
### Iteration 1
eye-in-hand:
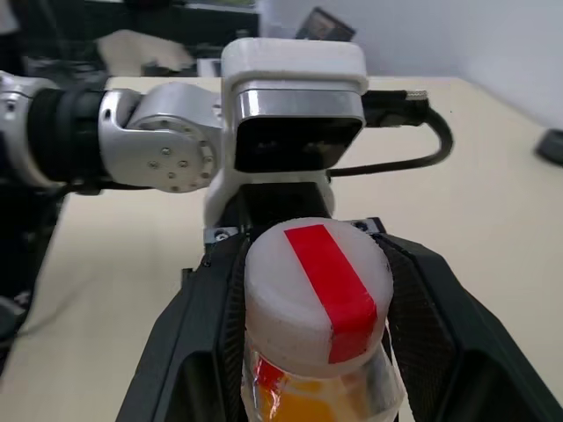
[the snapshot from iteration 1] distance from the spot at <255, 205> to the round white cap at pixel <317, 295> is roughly 7.1cm
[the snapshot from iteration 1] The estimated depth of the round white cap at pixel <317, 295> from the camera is 7.9cm.

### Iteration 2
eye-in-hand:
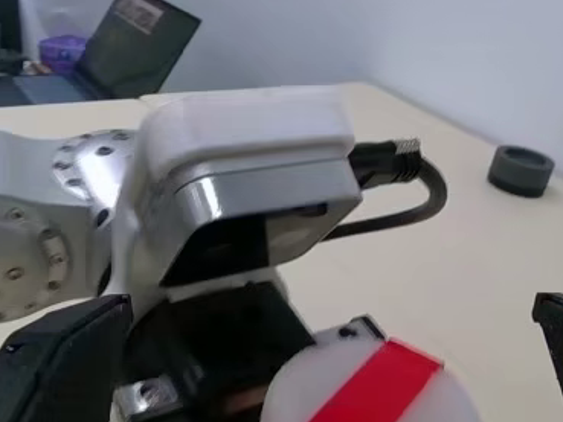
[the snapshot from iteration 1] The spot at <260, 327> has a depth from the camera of 8.1cm.
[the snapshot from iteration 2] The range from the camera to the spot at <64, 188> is 19.0cm.
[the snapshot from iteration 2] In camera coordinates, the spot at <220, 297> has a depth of 15.9cm.
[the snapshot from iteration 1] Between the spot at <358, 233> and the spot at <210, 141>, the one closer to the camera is the spot at <358, 233>.
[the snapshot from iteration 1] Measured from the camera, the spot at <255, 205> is 14.4cm away.
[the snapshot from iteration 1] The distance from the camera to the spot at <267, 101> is 10.2cm.
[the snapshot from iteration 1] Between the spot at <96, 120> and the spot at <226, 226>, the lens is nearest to the spot at <226, 226>.
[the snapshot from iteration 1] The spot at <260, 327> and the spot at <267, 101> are 6.3cm apart.
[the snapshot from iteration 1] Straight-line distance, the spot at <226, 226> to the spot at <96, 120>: 10.0cm.
